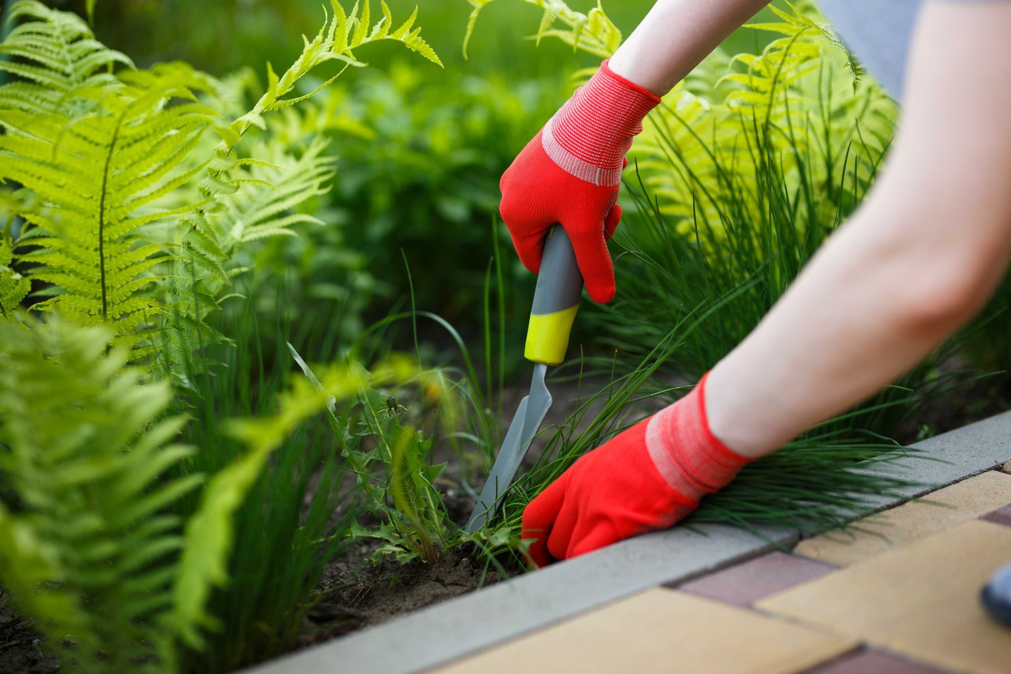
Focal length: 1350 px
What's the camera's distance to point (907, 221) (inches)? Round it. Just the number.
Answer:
32
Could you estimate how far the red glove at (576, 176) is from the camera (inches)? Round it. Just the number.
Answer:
44
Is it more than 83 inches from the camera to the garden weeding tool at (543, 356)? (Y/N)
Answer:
N
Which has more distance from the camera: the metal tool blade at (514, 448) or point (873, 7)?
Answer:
metal tool blade at (514, 448)
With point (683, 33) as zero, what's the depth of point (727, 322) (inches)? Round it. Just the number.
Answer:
7
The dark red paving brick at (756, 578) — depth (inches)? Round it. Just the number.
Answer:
37
